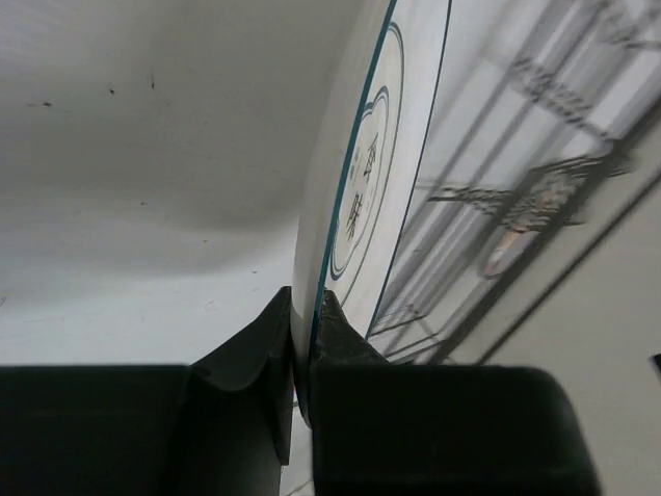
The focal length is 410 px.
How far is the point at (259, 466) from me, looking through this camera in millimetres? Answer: about 69 millimetres
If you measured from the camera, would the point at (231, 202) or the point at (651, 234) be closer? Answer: the point at (231, 202)
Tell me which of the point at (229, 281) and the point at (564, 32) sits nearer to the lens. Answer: the point at (229, 281)
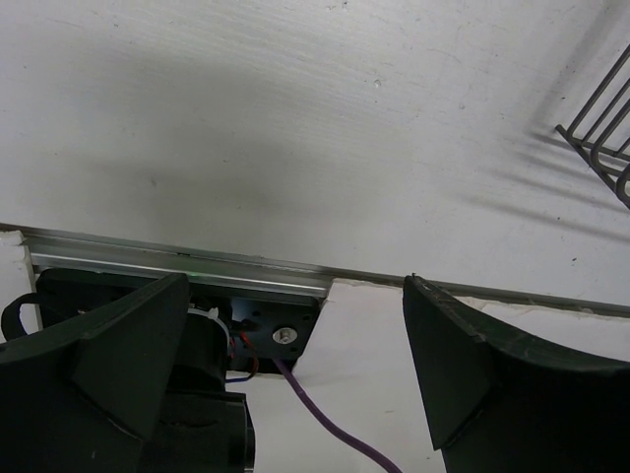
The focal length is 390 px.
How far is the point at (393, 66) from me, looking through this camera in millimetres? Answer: about 205 millimetres
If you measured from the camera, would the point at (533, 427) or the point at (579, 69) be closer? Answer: the point at (533, 427)
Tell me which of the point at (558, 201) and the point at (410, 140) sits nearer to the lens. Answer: the point at (410, 140)
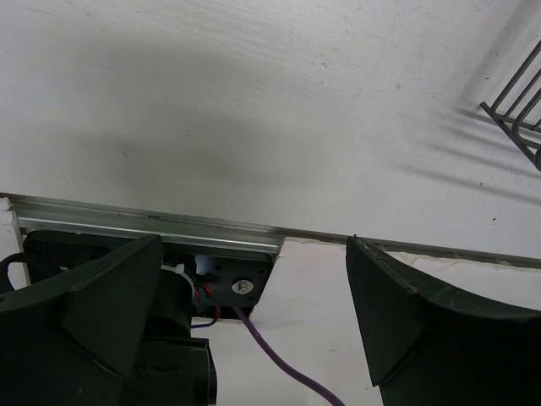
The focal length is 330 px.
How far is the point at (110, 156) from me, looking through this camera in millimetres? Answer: about 221 millimetres
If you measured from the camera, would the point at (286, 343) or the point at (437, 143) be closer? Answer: the point at (437, 143)
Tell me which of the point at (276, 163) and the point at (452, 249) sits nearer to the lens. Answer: the point at (276, 163)
